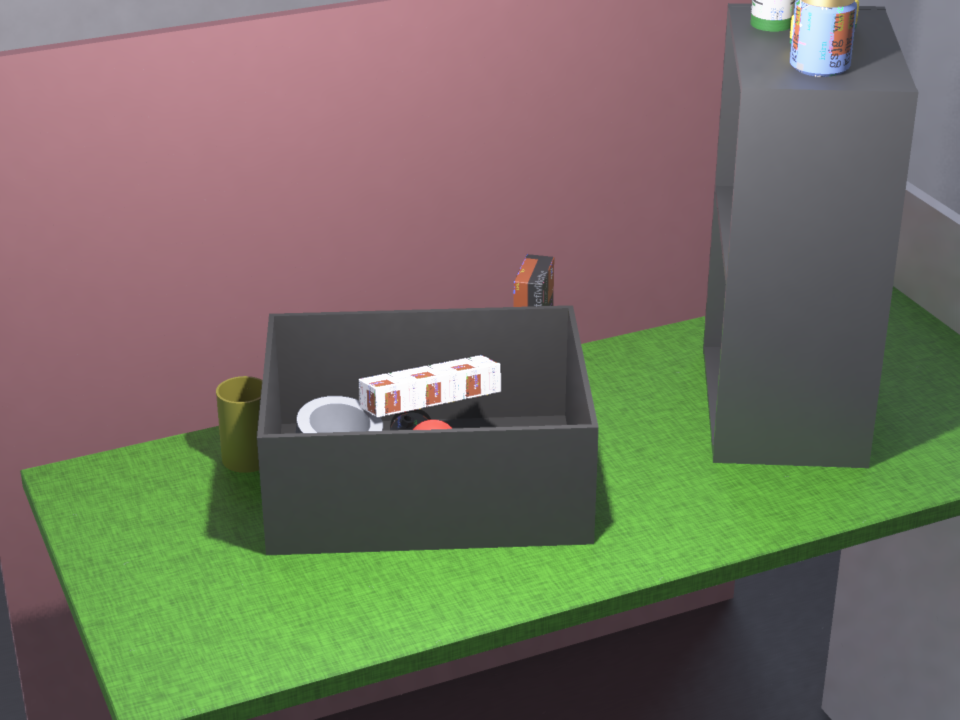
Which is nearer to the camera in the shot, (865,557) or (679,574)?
(679,574)

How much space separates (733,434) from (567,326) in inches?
10.25

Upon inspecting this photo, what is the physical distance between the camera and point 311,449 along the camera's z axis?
2087mm

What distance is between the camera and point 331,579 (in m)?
2.12

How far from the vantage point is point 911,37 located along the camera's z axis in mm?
4680

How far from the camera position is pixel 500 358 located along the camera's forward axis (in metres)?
2.38

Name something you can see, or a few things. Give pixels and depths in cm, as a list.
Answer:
- box [429, 385]: 221.5 cm

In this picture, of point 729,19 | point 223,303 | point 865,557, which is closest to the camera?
point 729,19

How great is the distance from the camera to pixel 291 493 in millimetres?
2117

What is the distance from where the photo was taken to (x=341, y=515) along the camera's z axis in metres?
2.14

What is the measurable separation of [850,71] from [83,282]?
117.0cm

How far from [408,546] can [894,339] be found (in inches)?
34.16

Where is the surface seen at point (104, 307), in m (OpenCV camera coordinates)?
(-0.562, -0.079, 2.662)

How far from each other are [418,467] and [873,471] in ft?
2.04

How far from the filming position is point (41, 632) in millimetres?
2891

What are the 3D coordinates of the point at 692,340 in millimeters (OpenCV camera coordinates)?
(312, -29, 2614)

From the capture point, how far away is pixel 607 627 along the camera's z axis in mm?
3422

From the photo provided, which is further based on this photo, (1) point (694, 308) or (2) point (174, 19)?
(2) point (174, 19)
